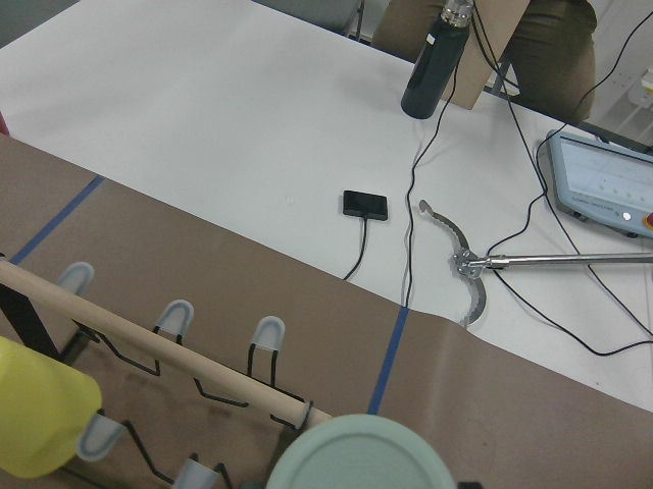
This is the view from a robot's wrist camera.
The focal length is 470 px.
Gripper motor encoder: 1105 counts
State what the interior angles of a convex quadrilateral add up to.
The interior angles of a convex quadrilateral add up to 360 degrees.
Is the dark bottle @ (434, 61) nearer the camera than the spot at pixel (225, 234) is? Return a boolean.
False
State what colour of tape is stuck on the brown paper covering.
Blue
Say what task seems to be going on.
A cup or dish rack on a table seems to be being loaded or unloaded.
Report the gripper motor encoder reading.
1105 counts
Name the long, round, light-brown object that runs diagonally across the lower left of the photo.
A wooden rod
